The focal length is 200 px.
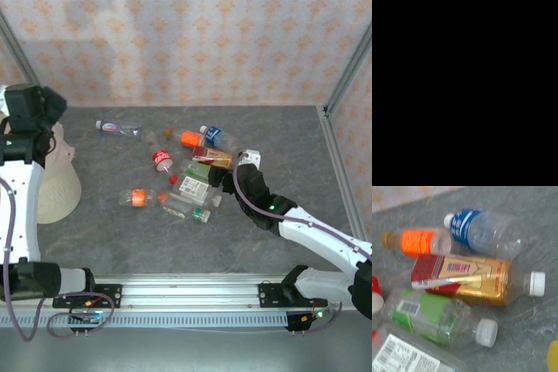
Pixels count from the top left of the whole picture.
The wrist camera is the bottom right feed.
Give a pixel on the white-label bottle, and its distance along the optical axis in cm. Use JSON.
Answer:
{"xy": [409, 369], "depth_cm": 23.1}

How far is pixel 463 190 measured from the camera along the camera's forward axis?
19.08 inches

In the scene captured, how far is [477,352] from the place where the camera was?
273 mm

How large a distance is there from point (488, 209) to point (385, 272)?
0.25m

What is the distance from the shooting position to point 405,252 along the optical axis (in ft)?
1.19

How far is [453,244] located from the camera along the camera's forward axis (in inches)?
14.03

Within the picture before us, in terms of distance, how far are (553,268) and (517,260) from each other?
0.177 ft

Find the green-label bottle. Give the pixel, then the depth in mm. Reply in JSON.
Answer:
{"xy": [435, 317], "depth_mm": 251}

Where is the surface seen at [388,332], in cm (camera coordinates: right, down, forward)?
(-10.4, 7.3, 26.4)

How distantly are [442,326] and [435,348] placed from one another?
0.090 ft

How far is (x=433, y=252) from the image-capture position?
32.5 centimetres

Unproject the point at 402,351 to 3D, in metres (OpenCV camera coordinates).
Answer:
(-0.079, 0.090, 0.245)

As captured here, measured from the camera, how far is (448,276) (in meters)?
0.27

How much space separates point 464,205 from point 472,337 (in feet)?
1.03

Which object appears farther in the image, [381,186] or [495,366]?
[381,186]

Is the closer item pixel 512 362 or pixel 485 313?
pixel 512 362

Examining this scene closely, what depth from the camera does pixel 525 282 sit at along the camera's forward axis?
0.847 feet

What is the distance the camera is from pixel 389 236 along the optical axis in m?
0.39
